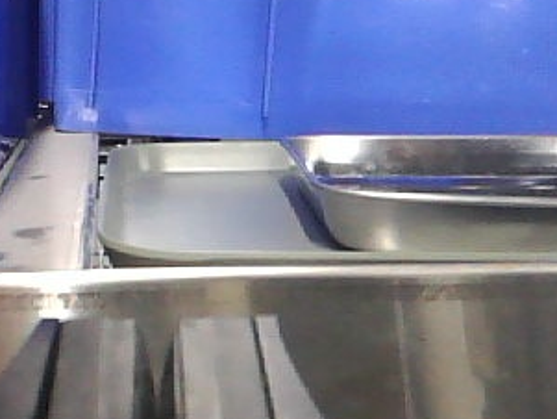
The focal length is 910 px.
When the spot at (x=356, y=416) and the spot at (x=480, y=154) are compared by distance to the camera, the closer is the spot at (x=356, y=416).
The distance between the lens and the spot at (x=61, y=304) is 24.1 cm.
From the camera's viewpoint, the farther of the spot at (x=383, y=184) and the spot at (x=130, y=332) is the spot at (x=383, y=184).
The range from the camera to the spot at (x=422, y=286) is 26.5 cm.
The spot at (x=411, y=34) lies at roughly 53.8 cm from the camera.
